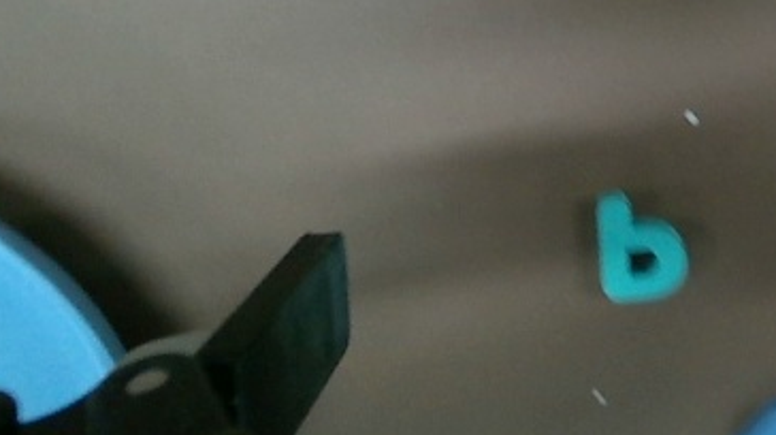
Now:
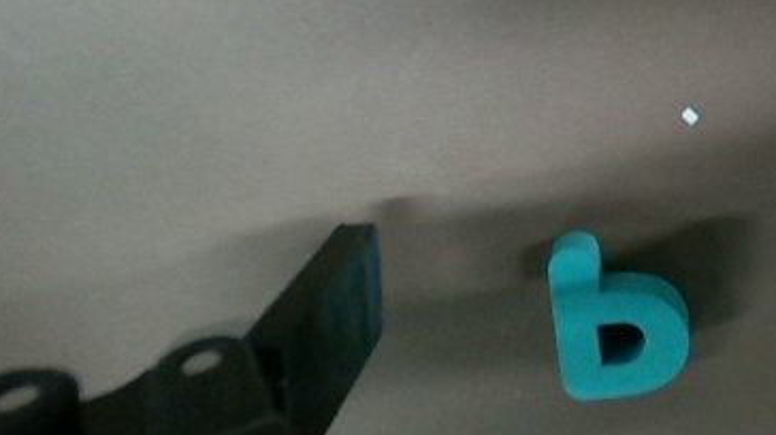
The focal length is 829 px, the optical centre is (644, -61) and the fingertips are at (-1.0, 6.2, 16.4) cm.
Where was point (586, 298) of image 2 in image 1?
[620, 232]
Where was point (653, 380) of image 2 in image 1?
[663, 290]
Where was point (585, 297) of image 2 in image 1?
[620, 231]
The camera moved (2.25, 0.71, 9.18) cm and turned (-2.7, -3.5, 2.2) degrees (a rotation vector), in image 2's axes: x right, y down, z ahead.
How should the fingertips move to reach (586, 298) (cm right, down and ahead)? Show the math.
Match in image 1: (620, 232)
Lens distortion: small
With the camera's turn undone = (620, 232) rotated by (2.7, 3.5, -2.2) degrees = (681, 189)
Shift in y = 189 - 298 = -109 px
Pixels from centre = 189 - (-61) = 250 px
Depth = (focal length × move down - pixels from centre × move ahead) / shift = (829 × 0.71 - 250 × 9.18) / (-109) = (588.59 - 2295) / (-109) = -1706.41 / (-109) = 15.7 cm
Right of the camera = (x - centre x) × depth / focal length = (586 - 644) × 15.7 / 829 = -1.1 cm
Down from the camera = (y - centre y) × depth / focal length = (298 - (-61)) × 15.7 / 829 = 6.8 cm
From the fingertips = (right, down, depth) - fingertips = (-1.1, 6.8, 15.7) - (-1.0, 6.2, 16.4) = (-0.1, 0.6, -0.7) cm
Between the fingers? yes
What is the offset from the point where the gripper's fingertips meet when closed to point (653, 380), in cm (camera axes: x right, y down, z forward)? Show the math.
Match in image 1: (663, 290)
Lens distortion: small
With the camera's turn undone = (663, 290) rotated by (2.7, 3.5, -2.2) degrees = (726, 244)
Shift in y = 244 - 380 = -136 px
Pixels from centre = 244 - (-61) = 305 px
Depth = (focal length × move down - pixels from centre × move ahead) / shift = (829 × 0.71 - 305 × 9.18) / (-136) = (588.59 - 2799.9) / (-136) = -2211.31 / (-136) = 16.3 cm
Right of the camera = (x - centre x) × depth / focal length = (653 - 644) × 16.3 / 829 = 0.2 cm
Down from the camera = (y - centre y) × depth / focal length = (380 - (-61)) × 16.3 / 829 = 8.7 cm
From the fingertips = (right, down, depth) - fingertips = (0.2, 8.7, 16.3) - (-1.0, 6.2, 16.4) = (1.2, 2.5, -0.1) cm
Between the fingers? no
